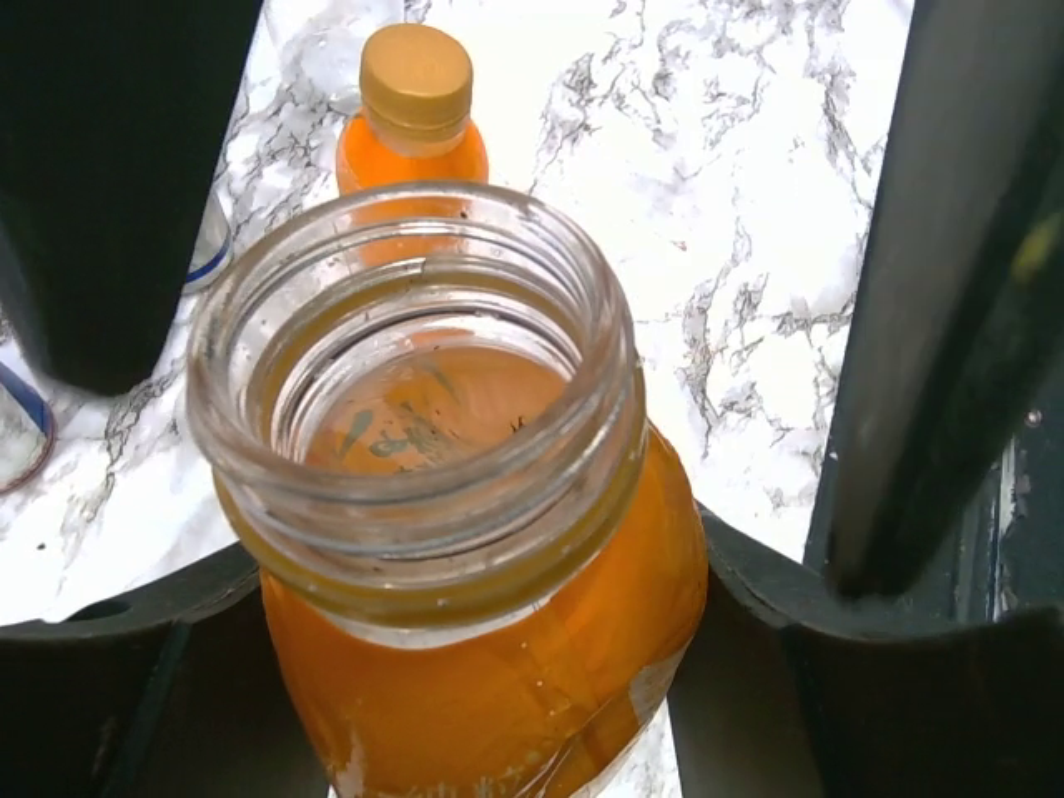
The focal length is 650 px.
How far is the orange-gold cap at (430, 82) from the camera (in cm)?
22.6
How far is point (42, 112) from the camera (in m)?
0.06
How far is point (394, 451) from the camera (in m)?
0.08
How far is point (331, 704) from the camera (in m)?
0.07
